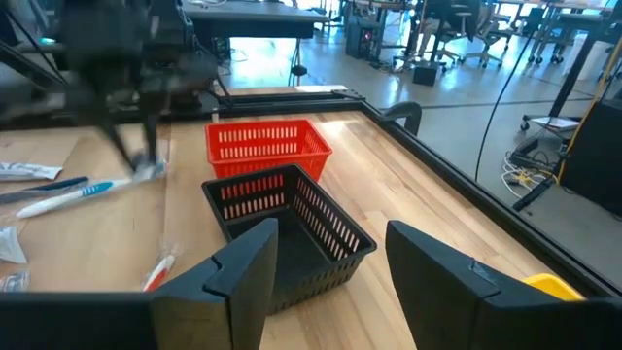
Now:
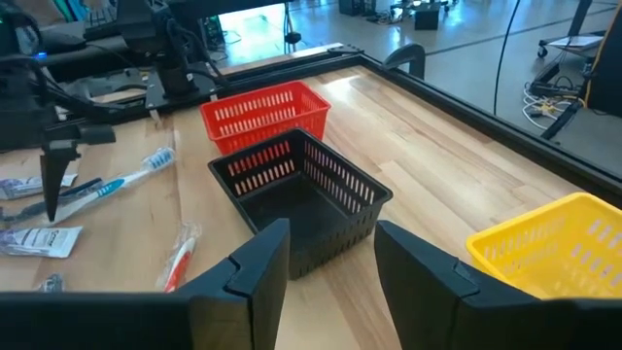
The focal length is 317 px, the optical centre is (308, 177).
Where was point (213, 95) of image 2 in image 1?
[215, 114]
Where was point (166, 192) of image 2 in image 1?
[153, 203]
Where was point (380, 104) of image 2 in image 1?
[374, 152]
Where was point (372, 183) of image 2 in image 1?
[358, 231]
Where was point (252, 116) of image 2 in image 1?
[254, 144]
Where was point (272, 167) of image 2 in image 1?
[263, 197]
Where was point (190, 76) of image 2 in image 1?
[195, 91]
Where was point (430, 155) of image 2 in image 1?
[414, 210]
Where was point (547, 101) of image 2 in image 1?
[524, 172]
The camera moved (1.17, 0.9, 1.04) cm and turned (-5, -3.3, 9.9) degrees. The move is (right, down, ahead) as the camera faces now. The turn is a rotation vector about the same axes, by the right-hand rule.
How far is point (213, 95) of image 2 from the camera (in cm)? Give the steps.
Same point in image 1: (215, 114)
Lens distortion: small
Corrected for the turn = (215, 114) rotated by (5, 3.3, -9.9) degrees = (221, 102)
Shift in x = 221 - 213 = 8 px, too small to triangulate
Depth ≈ 56.8 cm
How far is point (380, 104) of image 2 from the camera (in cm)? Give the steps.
Same point in image 1: (374, 152)
Lens distortion: small
Corrected for the turn = (374, 152) rotated by (5, 3.3, -9.9) degrees = (386, 111)
Shift in y = 111 - 104 = 7 px, too small to triangulate
Depth ≈ 50.7 cm
